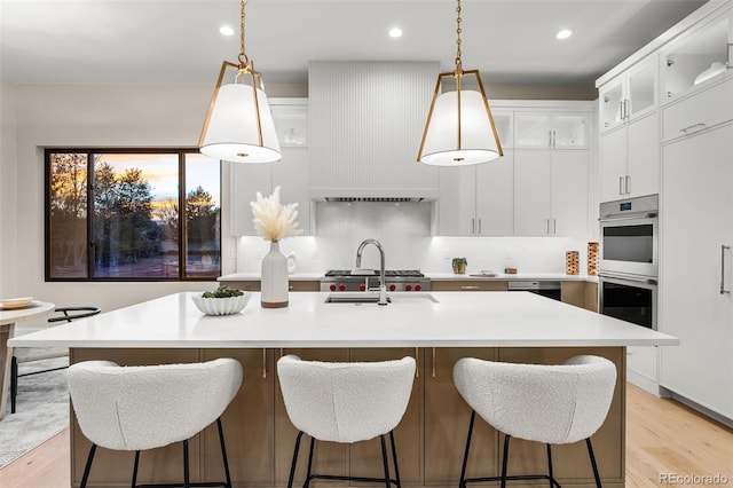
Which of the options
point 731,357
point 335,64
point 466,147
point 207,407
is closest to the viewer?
point 207,407

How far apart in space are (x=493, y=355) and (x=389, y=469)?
2.26 feet

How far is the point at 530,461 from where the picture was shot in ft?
6.15

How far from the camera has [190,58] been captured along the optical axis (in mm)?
3990

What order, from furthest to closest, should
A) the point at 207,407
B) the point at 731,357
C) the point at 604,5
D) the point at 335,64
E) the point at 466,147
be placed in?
1. the point at 335,64
2. the point at 604,5
3. the point at 731,357
4. the point at 466,147
5. the point at 207,407

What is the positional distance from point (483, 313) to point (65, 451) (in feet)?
8.23

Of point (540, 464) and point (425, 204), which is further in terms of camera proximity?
point (425, 204)

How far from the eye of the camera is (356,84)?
411 centimetres

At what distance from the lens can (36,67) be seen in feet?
13.8

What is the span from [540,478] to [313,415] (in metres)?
1.11

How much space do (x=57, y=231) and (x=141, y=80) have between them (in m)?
1.98

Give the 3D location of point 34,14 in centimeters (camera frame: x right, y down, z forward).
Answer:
(-258, -179, 323)

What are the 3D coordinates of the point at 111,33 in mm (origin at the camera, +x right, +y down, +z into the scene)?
(-2167, -1787, 3537)

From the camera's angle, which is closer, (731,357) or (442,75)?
(442,75)

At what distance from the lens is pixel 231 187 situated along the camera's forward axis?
4.31 m

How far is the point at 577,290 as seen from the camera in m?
4.16

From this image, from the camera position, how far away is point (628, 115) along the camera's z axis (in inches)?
138

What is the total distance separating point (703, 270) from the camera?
2760 mm

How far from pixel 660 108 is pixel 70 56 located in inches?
203

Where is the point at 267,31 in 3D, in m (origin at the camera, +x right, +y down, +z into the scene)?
(-0.83, -1.77, 3.47)

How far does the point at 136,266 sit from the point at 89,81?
6.81ft

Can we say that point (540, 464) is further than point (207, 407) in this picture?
Yes

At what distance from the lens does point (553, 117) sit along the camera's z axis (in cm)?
441
